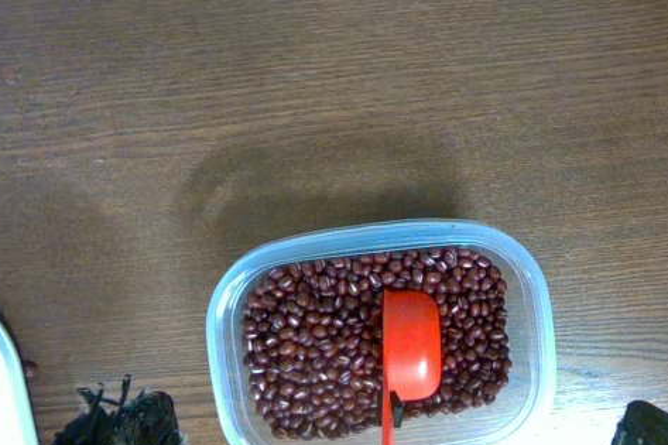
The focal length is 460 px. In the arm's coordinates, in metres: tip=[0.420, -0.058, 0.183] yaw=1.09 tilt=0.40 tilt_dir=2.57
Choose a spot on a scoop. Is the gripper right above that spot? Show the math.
Scoop: pixel (411, 332)
Spot straight below the gripper: (393, 318)
Offset right in the image ≈ 0.008 m
Offset up in the image ≈ -0.007 m
Image right, in the arm's axes = (cos(yaw), sin(yaw)) = (cos(1.09), sin(1.09)) = (0.462, 0.887)
Image up, in the arm's axes = (-sin(yaw), cos(yaw)) = (-0.887, 0.462)
Move = offset right · image right + offset up · image up = 0.008 · (0.462, 0.887) + (-0.007) · (-0.887, 0.462) = (0.010, 0.004) m
New position = tip + move = (0.420, -0.058) + (0.010, 0.004) = (0.430, -0.054) m
Distance to move = √(0.010² + 0.004²) = 0.011 m
Lined up (within 0.02 m)? 0.011 < 0.02, so yes
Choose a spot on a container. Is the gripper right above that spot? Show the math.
Container: pixel (445, 442)
Spot straight below the gripper: (393, 318)
Offset right in the image ≈ 0.026 m
Offset up in the image ≈ -0.062 m
Image right, in the arm's axes = (cos(yaw), sin(yaw)) = (cos(1.09), sin(1.09)) = (0.462, 0.887)
Image up, in the arm's axes = (-sin(yaw), cos(yaw)) = (-0.887, 0.462)
Move = offset right · image right + offset up · image up = 0.026 · (0.462, 0.887) + (-0.062) · (-0.887, 0.462) = (0.067, -0.006) m
New position = tip + move = (0.420, -0.058) + (0.067, -0.006) = (0.487, -0.064) m
Distance to move = √(0.067² + (-0.006)²) = 0.067 m
Lined up (within 0.02 m)? 0.067 ≥ 0.02, so no
